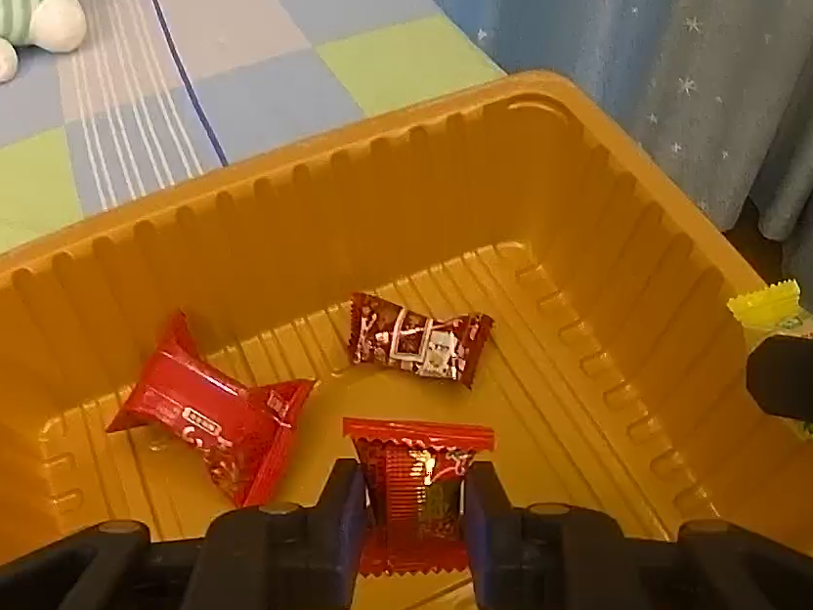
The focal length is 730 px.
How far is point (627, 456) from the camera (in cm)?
25.6
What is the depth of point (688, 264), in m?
0.237
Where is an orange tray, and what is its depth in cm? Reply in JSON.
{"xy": [504, 198], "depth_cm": 30.1}
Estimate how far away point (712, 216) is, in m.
1.323
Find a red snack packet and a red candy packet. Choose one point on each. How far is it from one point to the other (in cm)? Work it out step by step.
Red snack packet: pixel (243, 428), depth ≈ 23.3 cm
Red candy packet: pixel (417, 463), depth ≈ 14.7 cm
Gap in the image plane ≈ 5.8 cm
Depth gap = 23.3 - 14.7 = 8.6 cm
Total distance = √(gap in the image plane² + depth gap²) = √(5.8² + 8.6²) = 10.4 cm
